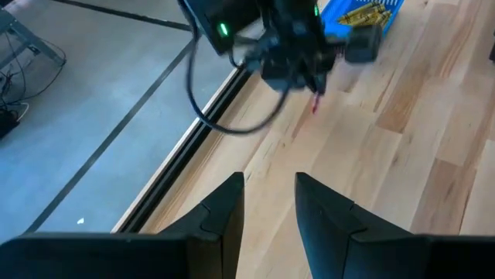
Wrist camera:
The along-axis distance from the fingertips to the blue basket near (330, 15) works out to 0.407 metres.
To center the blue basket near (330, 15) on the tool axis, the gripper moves 0.136 metres right and 0.117 metres up.
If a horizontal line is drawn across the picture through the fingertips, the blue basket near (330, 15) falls above it.
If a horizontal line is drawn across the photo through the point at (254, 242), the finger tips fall above it.
